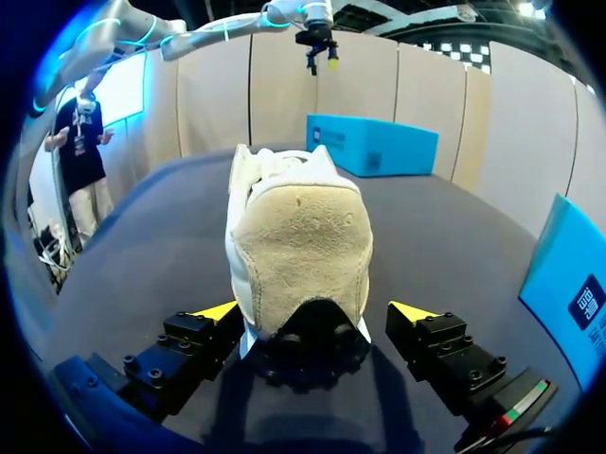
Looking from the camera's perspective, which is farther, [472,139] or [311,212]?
[472,139]

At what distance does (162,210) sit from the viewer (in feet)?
0.973

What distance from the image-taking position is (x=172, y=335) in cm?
6.2

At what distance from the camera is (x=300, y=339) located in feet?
0.216

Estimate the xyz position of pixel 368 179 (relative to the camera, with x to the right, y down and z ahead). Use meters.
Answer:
(0.123, -0.127, 0.449)

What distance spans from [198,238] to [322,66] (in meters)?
1.948

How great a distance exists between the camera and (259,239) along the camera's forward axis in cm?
6.1

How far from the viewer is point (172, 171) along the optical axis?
0.532 m

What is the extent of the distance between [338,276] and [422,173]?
1.984 ft

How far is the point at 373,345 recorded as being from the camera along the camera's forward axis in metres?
0.131

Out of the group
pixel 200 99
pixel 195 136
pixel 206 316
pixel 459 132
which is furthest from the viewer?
pixel 459 132

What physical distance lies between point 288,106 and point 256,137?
1.323 feet

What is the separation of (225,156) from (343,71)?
1.574 meters

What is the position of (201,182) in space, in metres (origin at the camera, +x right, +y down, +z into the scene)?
(-0.281, -0.124, 0.417)

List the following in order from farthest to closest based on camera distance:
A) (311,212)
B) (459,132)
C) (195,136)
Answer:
(459,132), (195,136), (311,212)

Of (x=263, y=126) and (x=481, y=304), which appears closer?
(x=481, y=304)

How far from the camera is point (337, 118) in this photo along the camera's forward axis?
1.541 feet

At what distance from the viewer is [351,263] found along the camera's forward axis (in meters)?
0.066

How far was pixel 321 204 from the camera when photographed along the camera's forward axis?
0.190 feet

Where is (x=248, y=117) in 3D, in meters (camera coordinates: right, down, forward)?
(-0.577, -0.978, 1.420)

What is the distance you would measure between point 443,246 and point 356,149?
30.4 centimetres

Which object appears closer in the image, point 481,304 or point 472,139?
point 481,304

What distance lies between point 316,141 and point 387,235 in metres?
0.482
